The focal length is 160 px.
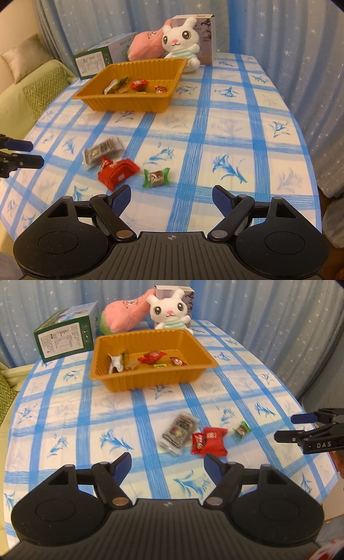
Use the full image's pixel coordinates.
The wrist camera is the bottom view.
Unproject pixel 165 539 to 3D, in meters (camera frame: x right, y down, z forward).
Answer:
(-0.001, 0.040, 0.041)

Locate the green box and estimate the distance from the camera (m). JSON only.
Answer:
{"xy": [64, 337], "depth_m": 0.383}

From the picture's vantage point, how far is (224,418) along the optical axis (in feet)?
1.080

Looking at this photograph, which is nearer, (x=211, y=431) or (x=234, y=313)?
(x=211, y=431)

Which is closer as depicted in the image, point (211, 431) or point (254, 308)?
point (211, 431)

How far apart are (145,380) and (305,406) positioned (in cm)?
134.0

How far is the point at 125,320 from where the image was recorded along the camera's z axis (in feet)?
1.478

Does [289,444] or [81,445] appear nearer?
[81,445]

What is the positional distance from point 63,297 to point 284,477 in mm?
976

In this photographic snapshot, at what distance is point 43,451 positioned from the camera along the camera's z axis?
0.243 meters

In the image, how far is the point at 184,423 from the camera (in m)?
0.288

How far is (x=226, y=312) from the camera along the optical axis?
0.667 metres

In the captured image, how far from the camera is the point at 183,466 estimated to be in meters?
0.259

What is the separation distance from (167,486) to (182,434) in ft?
0.300

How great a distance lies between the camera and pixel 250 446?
0.289m

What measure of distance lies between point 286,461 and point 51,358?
0.733 metres

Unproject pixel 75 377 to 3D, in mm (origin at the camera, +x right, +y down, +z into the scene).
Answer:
(-247, -103, 370)

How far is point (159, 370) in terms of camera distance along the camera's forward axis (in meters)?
0.299
